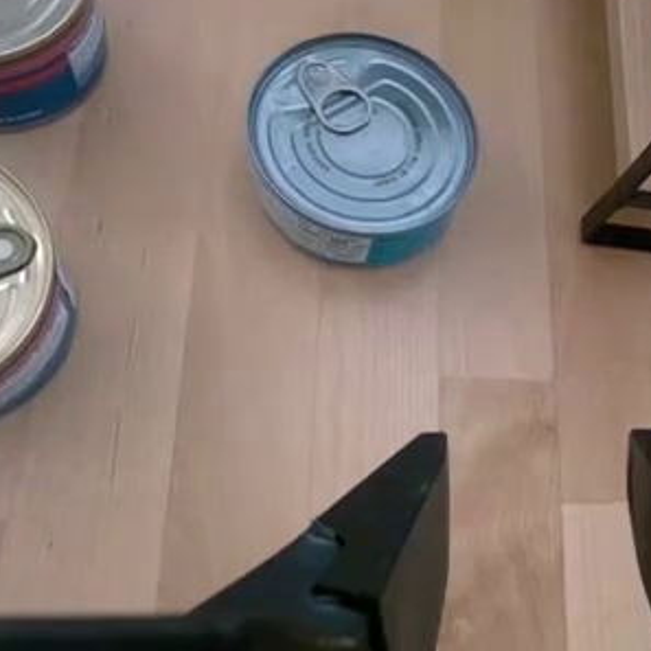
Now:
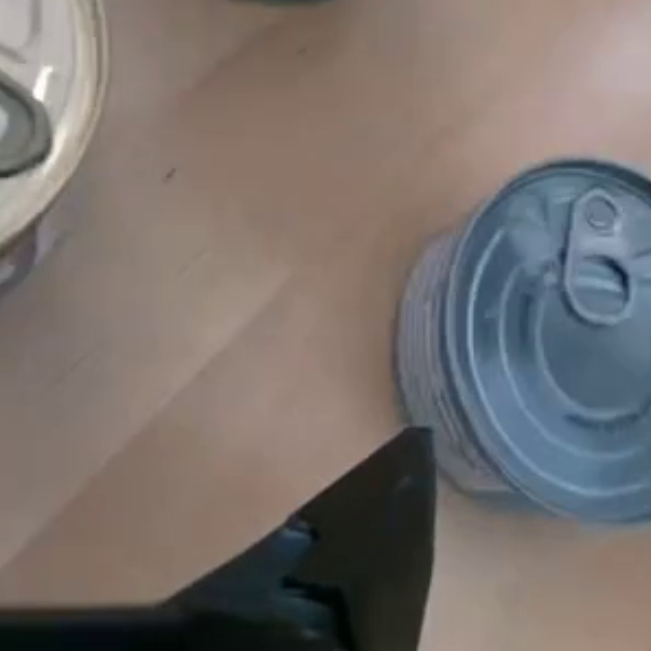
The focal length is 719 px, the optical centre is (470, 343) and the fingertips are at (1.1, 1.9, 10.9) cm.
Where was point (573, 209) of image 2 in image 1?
[299, 83]
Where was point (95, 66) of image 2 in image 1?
[22, 195]
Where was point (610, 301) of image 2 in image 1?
[355, 114]
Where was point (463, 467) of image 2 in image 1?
[341, 247]
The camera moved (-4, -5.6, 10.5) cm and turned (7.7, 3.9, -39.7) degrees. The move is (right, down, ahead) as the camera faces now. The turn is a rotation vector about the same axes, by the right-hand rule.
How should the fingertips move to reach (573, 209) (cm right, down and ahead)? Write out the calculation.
Match in image 1: (299, 83)
Lens distortion: small
Without the rotation = (299, 83) rotated by (-7.7, -3.9, 39.7) degrees = (428, 117)
Shift in x = 428 - 573 = -145 px
Pixels from centre = 428 - 470 = -42 px
Depth = (focal length · move right - pixels from centre · move ahead) / shift = (719 · (-4) - (-42) · 10.5) / (-145) = (-2876 - (-441)) / (-145) = -2435 / (-145) = 16.8 cm
Right of the camera = (x - centre x) · depth / focal length = (573 - 470) · 16.8 / 719 = 2.4 cm
Down from the camera = (y - centre y) · depth / focal length = (209 - 343) · 16.8 / 719 = -3.1 cm
From the fingertips = (right, down, depth) - fingertips = (2.4, -3.1, 16.8) - (1.1, 1.9, 10.9) = (1.3, -5.0, 5.9) cm
Between the fingers? no
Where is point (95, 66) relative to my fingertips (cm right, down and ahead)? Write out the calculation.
Match in image 1: (22, 195)
Lens distortion: too large to triangulate
Estimated depth ≈ 11.3 cm
Right of the camera = (x - centre x) · depth / focal length = (95 - 470) · 11.3 / 719 = -5.9 cm
Down from the camera = (y - centre y) · depth / focal length = (66 - 343) · 11.3 / 719 = -4.4 cm
From the fingertips = (right, down, depth) - fingertips = (-5.9, -4.4, 11.3) - (1.1, 1.9, 10.9) = (-7.0, -6.3, 0.4) cm
Between the fingers? no
